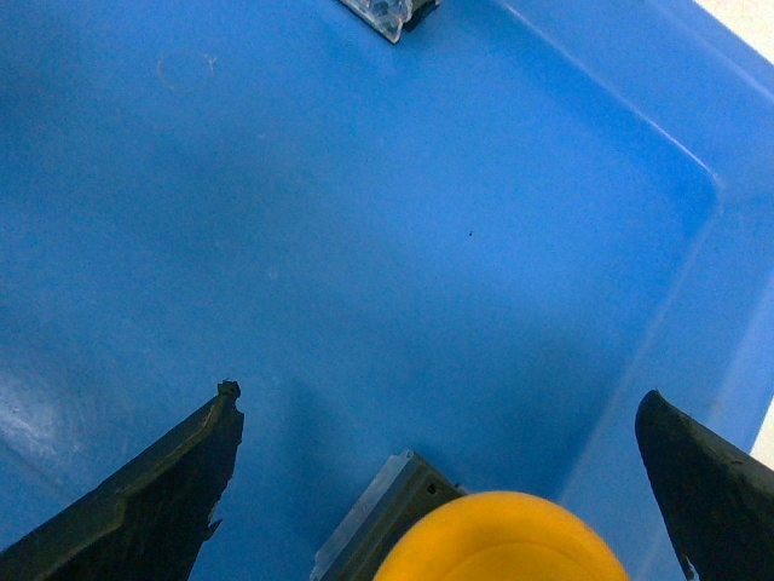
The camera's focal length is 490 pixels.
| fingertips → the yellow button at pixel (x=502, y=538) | 3 cm |
